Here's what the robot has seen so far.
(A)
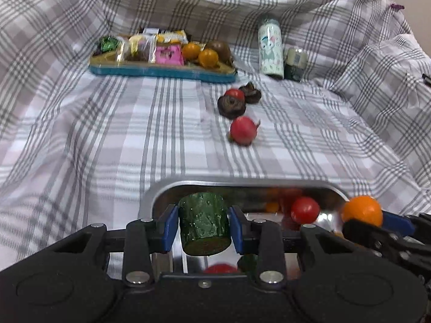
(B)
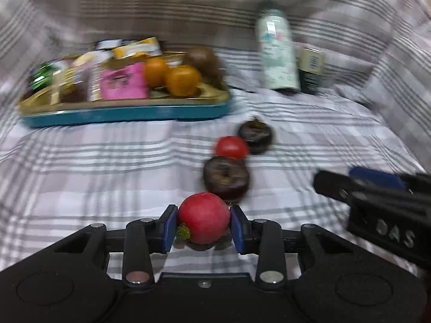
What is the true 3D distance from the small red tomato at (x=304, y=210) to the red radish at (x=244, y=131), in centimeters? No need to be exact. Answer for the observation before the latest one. 13 cm
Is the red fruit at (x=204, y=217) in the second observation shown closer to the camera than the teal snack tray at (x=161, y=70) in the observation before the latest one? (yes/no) Yes
